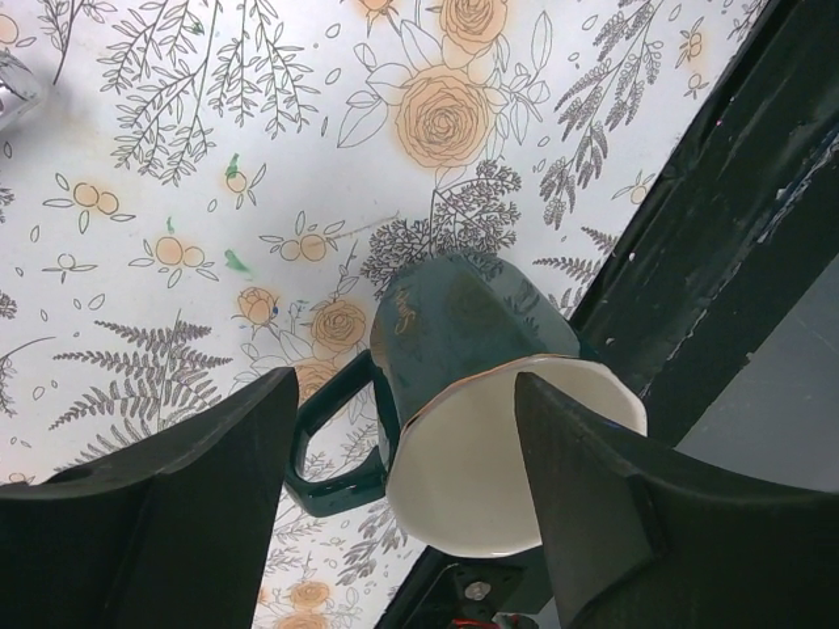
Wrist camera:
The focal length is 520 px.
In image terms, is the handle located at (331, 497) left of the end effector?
Yes
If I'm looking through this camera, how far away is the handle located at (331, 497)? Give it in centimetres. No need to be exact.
About 17 cm
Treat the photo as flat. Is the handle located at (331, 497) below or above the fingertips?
Below
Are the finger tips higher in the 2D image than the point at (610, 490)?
Yes
